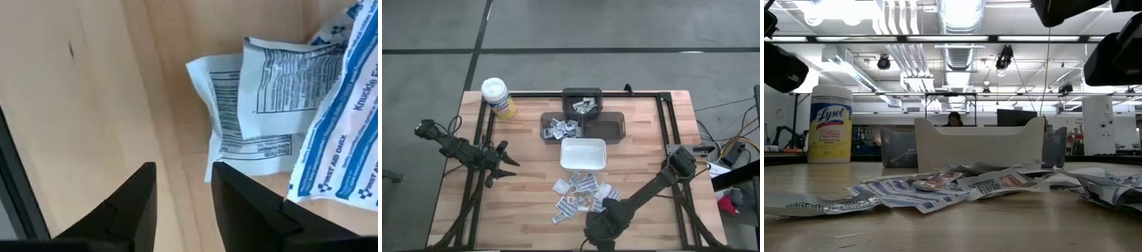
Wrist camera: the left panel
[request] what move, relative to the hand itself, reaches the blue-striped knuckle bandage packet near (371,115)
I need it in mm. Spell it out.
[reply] right by seventy millimetres, then up by twenty millimetres, then forward by thirteen millimetres
